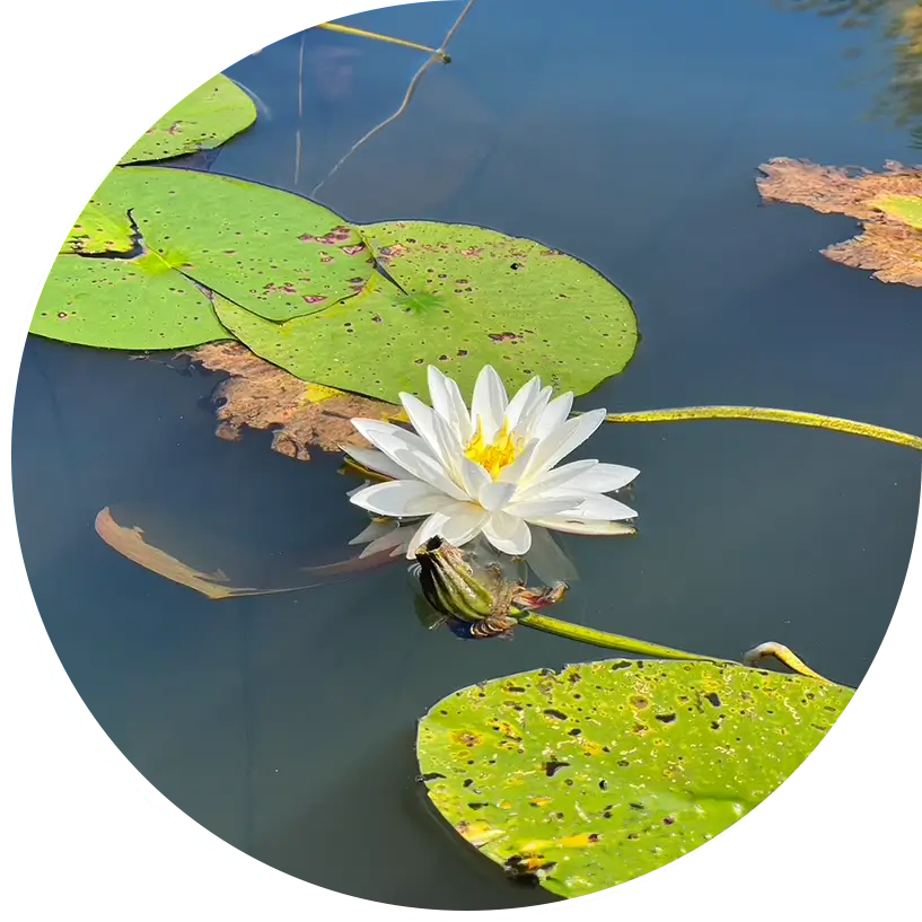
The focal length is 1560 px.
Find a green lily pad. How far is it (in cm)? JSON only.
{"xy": [616, 762], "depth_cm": 59.0}
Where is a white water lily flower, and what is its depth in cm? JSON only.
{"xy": [490, 467], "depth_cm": 64.7}
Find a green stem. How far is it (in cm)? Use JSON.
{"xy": [657, 648], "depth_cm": 62.4}
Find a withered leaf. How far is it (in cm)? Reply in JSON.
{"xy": [219, 579], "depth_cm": 65.9}
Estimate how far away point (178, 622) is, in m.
0.646
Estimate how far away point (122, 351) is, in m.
0.764
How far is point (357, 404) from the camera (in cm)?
72.5
